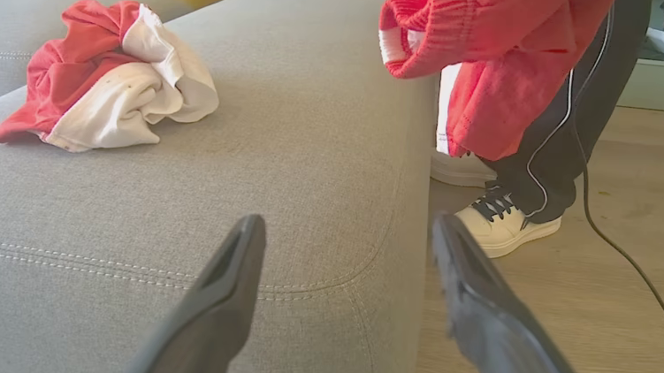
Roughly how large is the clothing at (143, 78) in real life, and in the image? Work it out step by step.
Physical size ≈ 18.9 cm
Edges: (28, 73), (212, 81)
Size in the image = √((212 - 28)² + (81 - 73)²) = 184 px
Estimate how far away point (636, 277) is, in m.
0.821
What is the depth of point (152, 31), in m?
0.402
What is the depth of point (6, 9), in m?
0.855
